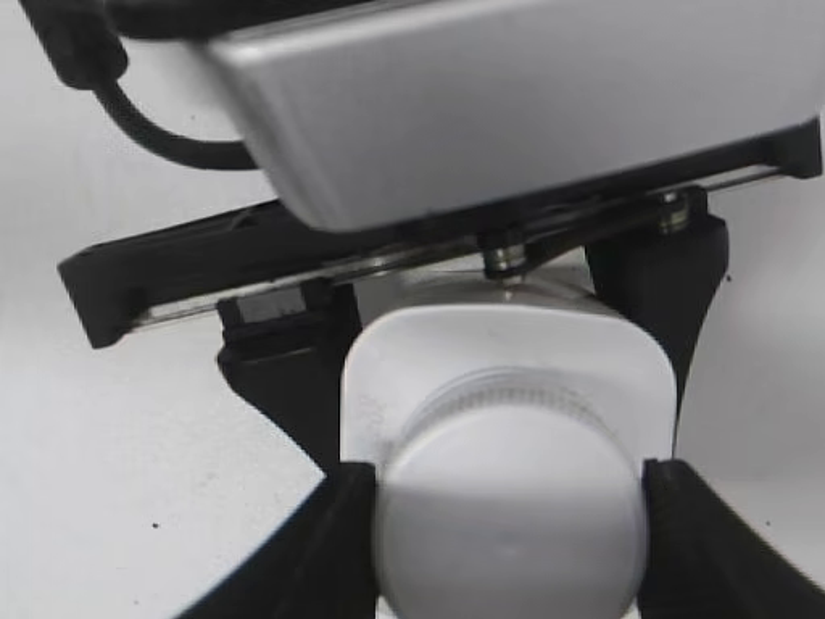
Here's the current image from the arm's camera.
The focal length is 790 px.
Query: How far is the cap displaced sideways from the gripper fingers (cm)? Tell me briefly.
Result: Should be 0.1 centimetres left.
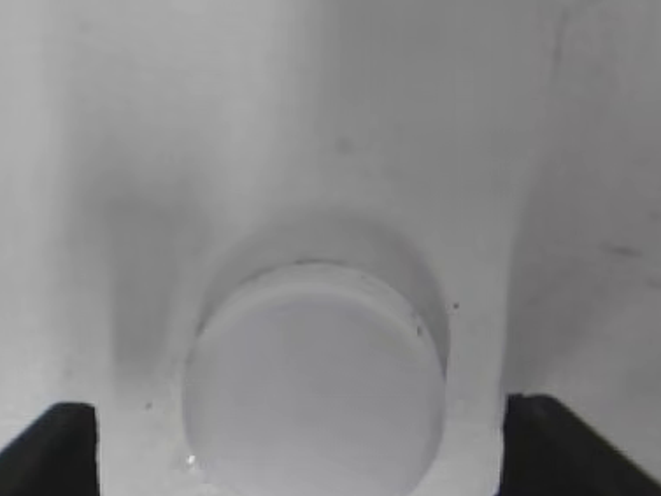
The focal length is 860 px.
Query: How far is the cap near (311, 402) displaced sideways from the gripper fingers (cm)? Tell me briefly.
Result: Should be 0.2 centimetres right.
